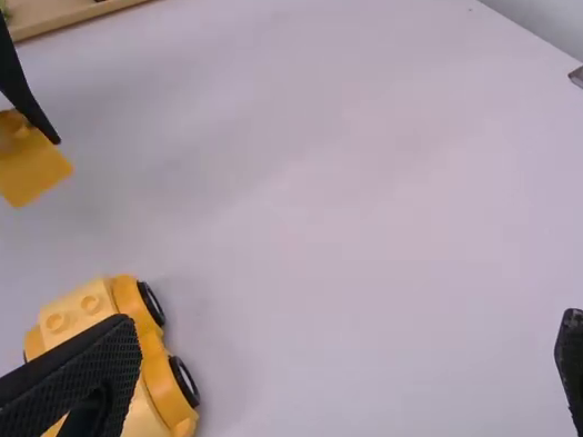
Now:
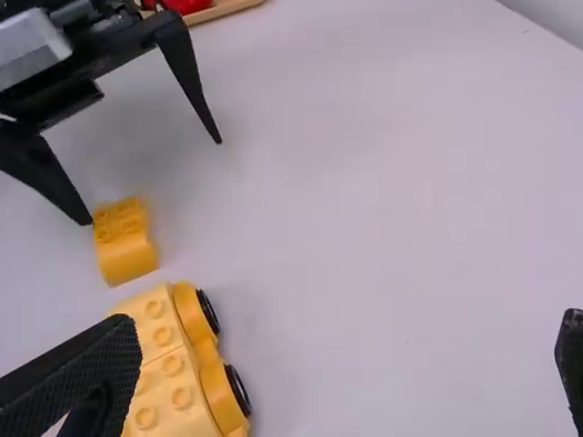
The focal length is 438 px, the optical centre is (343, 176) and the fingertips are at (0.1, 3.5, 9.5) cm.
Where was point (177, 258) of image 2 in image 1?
[106, 248]
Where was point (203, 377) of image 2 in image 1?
[145, 370]
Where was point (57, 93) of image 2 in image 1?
out of view
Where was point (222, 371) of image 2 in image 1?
[166, 363]
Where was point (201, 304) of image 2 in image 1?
[143, 296]
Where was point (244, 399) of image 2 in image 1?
[192, 390]
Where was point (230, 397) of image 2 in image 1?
[175, 389]
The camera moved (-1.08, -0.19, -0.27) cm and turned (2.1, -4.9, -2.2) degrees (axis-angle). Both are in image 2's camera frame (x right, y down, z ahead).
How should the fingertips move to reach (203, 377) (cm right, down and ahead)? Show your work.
In image 1: (145, 370)
Lens distortion: small
Corrected for the turn = (145, 370) rotated by (-2.1, 4.9, 2.2) degrees = (178, 375)
Parallax in x = 178 − 203 = -25 px
Pixels from centre = 178 − 343 = -165 px
Depth = (focal length × move right − pixels from centre × move ahead) ÷ parallax = (438 × (-1.08) − (-165) × (-0.27)) ÷ (-25) = (-473.04 − 44.55) ÷ (-25) = -517.59 ÷ (-25) = 20.7 cm
Right of the camera = (x − centre x) × depth ÷ focal length = (203 − 343) × 20.7 ÷ 438 = -6.6 cm
Down from the camera = (y − centre y) × depth ÷ focal length = (377 − 176) × 20.7 ÷ 438 = 9.5 cm
From the fingertips = (right, down, depth) − fingertips = (-6.6, 9.5, 20.7) − (0.1, 3.5, 9.5) = (-6.7, 6.0, 11.2) cm
Between the fingers? no
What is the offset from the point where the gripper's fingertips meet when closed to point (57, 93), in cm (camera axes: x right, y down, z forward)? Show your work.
In image 1: out of view, so can't triangulate
Depth ≈ 25.7 cm
Right of the camera ≈ -17.1 cm
Down from the camera ≈ -4.9 cm
From the fingertips = (right, down, depth) − fingertips = (-17.1, -4.9, 25.7) − (0.1, 3.5, 9.5) = (-17.2, -8.4, 16.2) cm
Between the fingers? no
